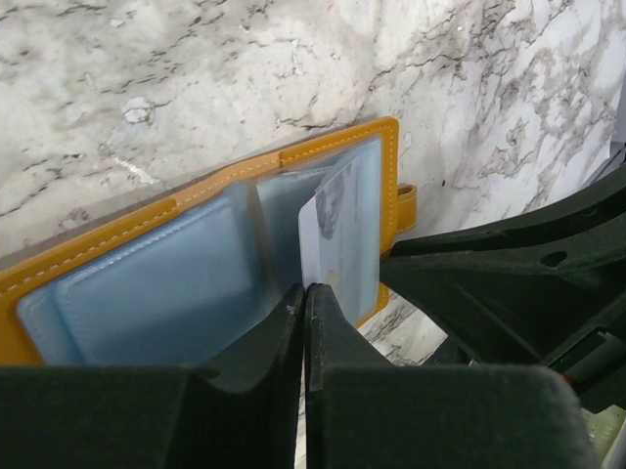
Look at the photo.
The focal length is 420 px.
Depth reading at pixel (149,311)?
A) 17.3 cm
B) 12.2 cm

B) 12.2 cm

Depth reading at pixel (320,202)?
A) 9.8 cm
B) 15.1 cm

B) 15.1 cm

Depth reading at pixel (518,105)?
A) 65.8 cm
B) 28.4 cm
C) 43.2 cm
D) 18.6 cm

B) 28.4 cm

Depth reading at pixel (136,70)?
A) 6.4 cm
B) 11.3 cm

B) 11.3 cm

Depth reading at pixel (338,23)?
A) 74.4 cm
B) 15.5 cm
C) 162.6 cm
D) 34.0 cm

B) 15.5 cm

Depth reading at pixel (365,164)?
A) 17.3 cm
B) 10.9 cm

A) 17.3 cm

